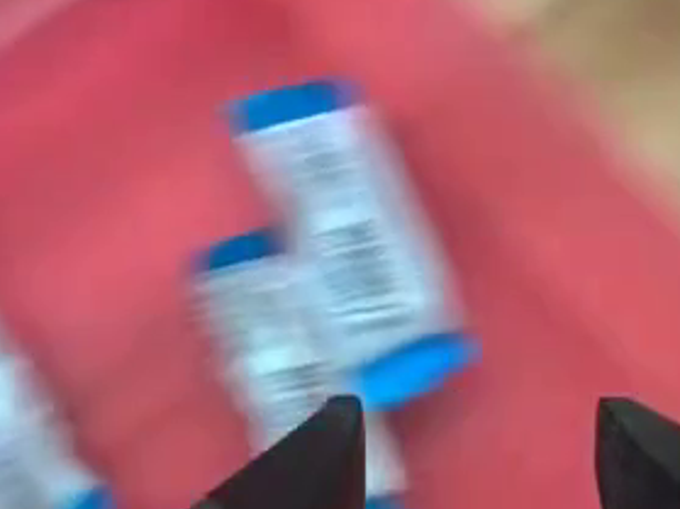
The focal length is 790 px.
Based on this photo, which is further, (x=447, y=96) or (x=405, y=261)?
(x=447, y=96)

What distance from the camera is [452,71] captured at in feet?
0.800

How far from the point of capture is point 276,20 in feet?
0.819

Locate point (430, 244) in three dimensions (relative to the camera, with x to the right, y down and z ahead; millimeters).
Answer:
(26, -3, 228)

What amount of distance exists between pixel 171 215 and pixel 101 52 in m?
0.057

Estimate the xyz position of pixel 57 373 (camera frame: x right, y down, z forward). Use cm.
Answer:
(-7.7, 3.3, 22.3)

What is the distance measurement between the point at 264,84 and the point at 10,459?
0.125 m

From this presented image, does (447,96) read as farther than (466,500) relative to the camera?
Yes

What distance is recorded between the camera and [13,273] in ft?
0.757

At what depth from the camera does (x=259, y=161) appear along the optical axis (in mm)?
237

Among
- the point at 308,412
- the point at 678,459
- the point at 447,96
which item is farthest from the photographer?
the point at 447,96

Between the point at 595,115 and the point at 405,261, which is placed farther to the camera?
the point at 595,115

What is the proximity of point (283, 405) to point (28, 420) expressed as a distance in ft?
0.210

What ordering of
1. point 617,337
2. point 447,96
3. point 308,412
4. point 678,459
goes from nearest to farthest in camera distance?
point 678,459
point 308,412
point 617,337
point 447,96

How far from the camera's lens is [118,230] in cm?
23.3

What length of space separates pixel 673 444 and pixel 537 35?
186 millimetres

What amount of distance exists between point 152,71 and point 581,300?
5.69 inches

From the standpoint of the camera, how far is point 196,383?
0.220 meters

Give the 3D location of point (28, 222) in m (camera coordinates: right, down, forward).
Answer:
(-0.089, -0.009, 0.235)

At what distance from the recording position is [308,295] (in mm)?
210

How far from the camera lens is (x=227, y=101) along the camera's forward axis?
242 millimetres

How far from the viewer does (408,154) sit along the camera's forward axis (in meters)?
0.236

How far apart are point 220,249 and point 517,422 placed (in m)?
0.094
